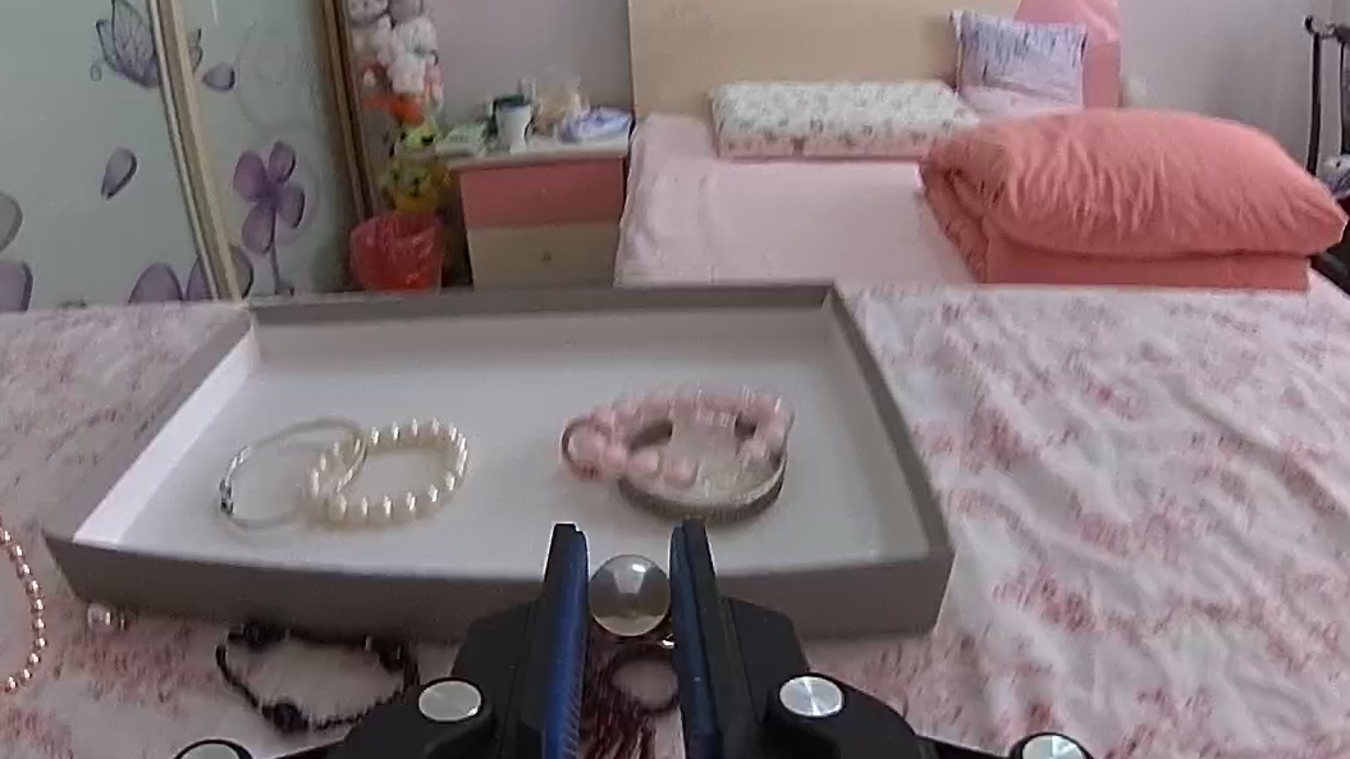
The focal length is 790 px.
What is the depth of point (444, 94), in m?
2.267
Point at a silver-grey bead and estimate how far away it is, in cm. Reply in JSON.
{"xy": [628, 590], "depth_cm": 12.2}
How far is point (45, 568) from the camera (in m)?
0.270
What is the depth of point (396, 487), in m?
0.319
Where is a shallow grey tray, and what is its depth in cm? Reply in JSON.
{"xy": [901, 415], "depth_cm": 28.5}
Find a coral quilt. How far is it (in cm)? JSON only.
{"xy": [1131, 197], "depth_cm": 101.3}
